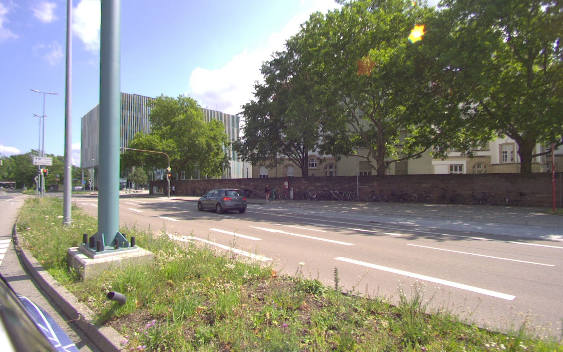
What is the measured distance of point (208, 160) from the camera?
50622 mm

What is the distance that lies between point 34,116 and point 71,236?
6196cm

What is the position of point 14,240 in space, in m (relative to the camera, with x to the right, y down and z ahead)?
(-6.61, 1.60, 7.36)

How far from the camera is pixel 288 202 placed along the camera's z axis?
2677cm

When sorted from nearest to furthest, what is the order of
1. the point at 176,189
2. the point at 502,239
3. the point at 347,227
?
the point at 502,239 → the point at 347,227 → the point at 176,189

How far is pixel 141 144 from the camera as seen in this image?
4137 centimetres

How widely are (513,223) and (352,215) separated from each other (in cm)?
744

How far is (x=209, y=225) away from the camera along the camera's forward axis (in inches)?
482

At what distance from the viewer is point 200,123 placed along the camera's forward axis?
140 feet

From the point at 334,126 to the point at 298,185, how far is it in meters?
9.92

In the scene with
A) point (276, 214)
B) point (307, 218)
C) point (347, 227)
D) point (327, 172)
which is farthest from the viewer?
point (327, 172)

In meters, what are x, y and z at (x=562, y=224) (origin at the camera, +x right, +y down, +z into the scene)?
(11.13, 1.86, 11.39)

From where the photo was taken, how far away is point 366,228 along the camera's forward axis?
11789 mm

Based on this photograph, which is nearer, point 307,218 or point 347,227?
point 347,227

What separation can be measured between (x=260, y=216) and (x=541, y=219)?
43.5 ft

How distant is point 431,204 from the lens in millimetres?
21397

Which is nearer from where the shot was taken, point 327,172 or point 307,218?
point 307,218

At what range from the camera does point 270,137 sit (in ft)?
84.3

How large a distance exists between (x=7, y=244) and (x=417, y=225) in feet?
47.1

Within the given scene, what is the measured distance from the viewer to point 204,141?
43.3 metres

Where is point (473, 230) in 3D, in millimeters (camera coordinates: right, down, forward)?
(7576, 2087, 11317)

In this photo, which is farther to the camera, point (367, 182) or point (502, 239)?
point (367, 182)

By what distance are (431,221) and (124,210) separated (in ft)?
59.9
